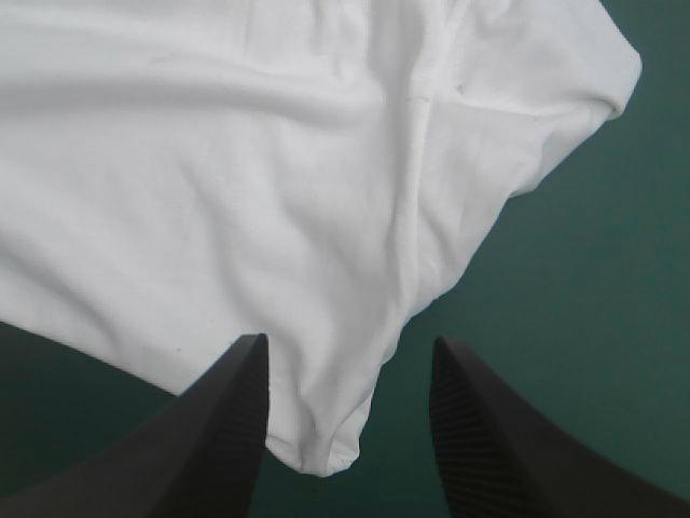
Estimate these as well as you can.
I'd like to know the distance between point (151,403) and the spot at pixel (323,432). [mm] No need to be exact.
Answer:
approximately 97 mm
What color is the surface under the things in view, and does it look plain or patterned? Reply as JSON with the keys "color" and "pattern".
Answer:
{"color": "dark green", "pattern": "plain"}
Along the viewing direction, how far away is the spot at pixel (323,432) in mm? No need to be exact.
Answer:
approximately 265 mm
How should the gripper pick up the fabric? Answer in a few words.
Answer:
Pinch a raised fold gently
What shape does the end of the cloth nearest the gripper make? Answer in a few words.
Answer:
A narrowing, blunt point
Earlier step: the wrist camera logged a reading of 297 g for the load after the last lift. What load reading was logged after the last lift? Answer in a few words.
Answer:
297 g
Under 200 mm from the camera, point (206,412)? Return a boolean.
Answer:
true
